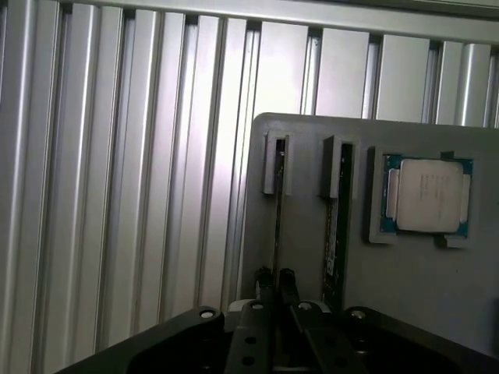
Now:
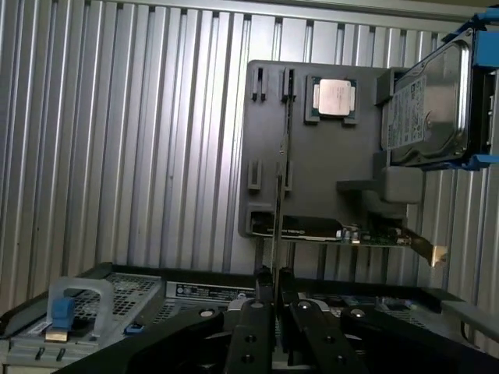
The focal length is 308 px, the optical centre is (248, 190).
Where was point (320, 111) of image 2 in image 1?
[400, 225]
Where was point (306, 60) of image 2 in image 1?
[368, 107]
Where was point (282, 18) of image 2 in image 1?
[322, 28]
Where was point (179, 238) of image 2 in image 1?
out of view
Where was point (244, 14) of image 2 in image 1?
[248, 20]
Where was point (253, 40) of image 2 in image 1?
[263, 70]
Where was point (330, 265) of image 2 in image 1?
out of view
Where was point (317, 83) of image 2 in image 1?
[395, 167]
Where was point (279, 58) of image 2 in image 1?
[315, 106]
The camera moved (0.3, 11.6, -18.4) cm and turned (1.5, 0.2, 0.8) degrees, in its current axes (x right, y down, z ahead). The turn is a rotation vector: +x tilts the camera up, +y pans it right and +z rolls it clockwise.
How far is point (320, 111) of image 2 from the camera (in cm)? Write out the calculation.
Match in image 1: (400, 225)
Lens distortion: small
With the camera's turn undone = (400, 225) rotated by (-1.5, -0.2, -0.8) degrees = (400, 231)
Parallax in y = 231 − 111 = 120 px
Pixels from centre = 231 − 190 = 41 px
Depth = (focal length × move down − pixels from centre × move ahead) / parallax = (308 × 11.6 − 41 × (-18.4)) / 120 = (3572.8 − (-754.4)) / 120 = 4327.2 / 120 = 36.1 cm
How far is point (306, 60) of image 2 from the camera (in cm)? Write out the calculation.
Match in image 1: (368, 107)
Lens distortion: small
With the camera's turn undone = (368, 107) rotated by (-1.5, -0.2, -0.8) degrees = (365, 114)
Parallax in x = 365 − 306 = 59 px
Pixels from centre = 365 − 248 = 117 px
Depth = (focal length × move right − pixels from centre × move ahead) / parallax = (308 × 0.3 − 117 × (-18.4)) / 59 = (92.4 − (-2152.8)) / 59 = 2245.2 / 59 = 38.1 cm
